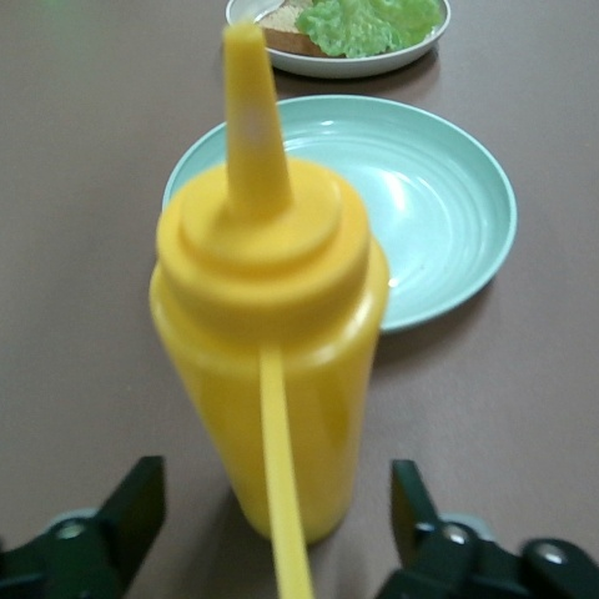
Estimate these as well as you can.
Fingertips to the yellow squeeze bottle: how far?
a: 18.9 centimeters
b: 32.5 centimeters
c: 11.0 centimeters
c: 11.0 centimeters
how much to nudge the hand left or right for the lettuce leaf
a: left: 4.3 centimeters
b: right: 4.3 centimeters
b: right: 4.3 centimeters
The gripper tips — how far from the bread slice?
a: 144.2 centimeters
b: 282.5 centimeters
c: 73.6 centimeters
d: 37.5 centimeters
d: 37.5 centimeters
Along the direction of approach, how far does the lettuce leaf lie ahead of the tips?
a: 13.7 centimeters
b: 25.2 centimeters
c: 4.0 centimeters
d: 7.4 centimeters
b: 25.2 centimeters
